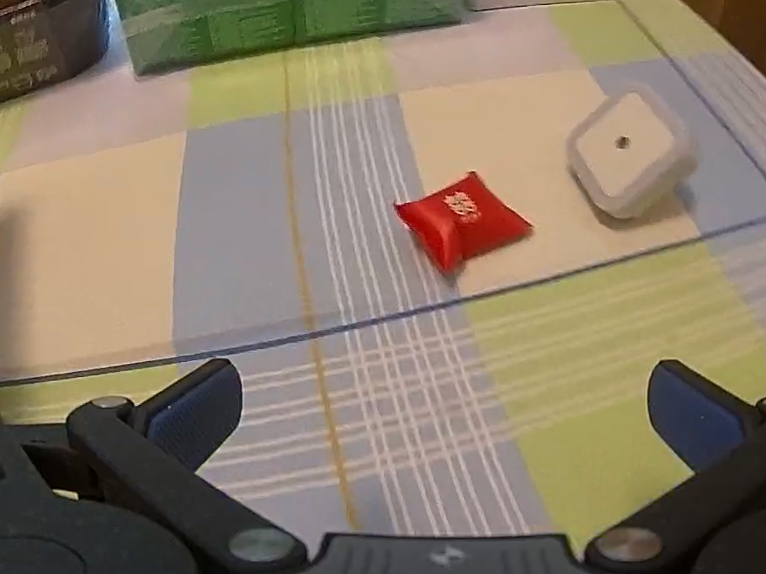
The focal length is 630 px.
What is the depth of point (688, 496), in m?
0.067
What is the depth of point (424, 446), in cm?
25.1
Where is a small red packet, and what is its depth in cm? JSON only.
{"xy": [460, 220], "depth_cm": 30.8}
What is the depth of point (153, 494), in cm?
6.7
